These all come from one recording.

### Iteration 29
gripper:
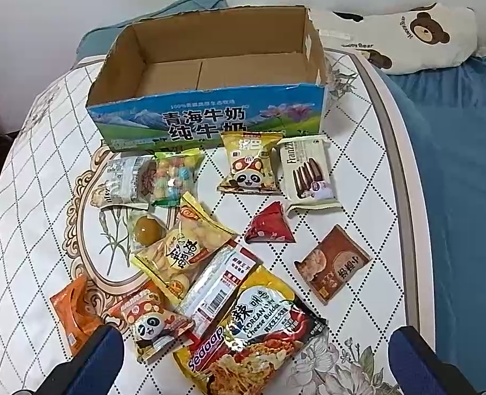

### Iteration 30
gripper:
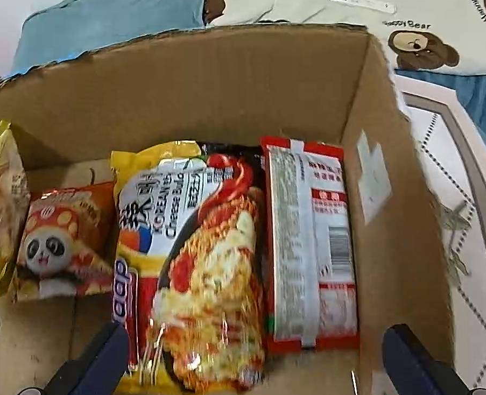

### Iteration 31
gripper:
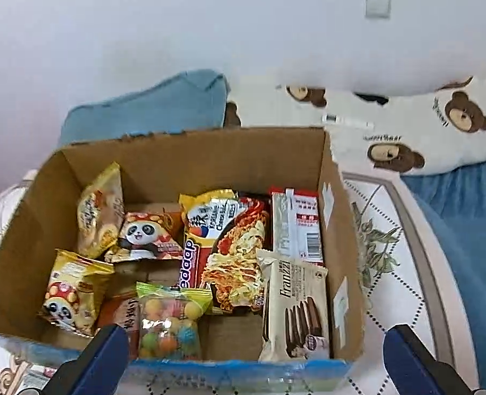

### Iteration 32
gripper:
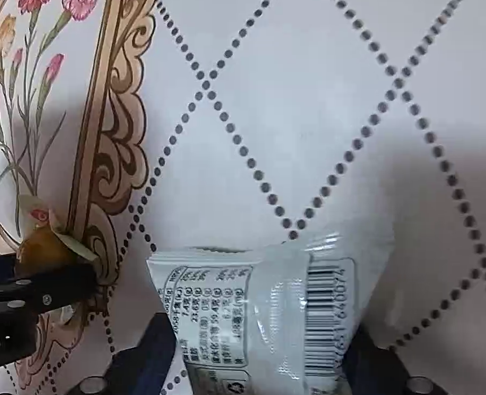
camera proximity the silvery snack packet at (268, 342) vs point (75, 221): The silvery snack packet at (268, 342)
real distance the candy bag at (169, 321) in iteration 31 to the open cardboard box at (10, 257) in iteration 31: 7 inches
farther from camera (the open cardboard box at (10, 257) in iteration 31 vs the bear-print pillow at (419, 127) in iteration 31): The bear-print pillow
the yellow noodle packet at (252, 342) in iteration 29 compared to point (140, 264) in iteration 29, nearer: The yellow noodle packet at (252, 342) in iteration 29
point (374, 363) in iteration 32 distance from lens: 3 inches
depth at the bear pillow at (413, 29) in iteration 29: 38 inches
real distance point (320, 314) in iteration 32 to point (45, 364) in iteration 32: 8 inches
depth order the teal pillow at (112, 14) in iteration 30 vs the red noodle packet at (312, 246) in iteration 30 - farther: The teal pillow
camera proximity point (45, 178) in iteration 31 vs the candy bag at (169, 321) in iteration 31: The candy bag at (169, 321) in iteration 31
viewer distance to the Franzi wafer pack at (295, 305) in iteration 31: 10 inches
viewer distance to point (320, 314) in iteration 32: 3 inches
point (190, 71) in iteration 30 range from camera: 7 inches
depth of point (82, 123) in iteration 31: 45 inches
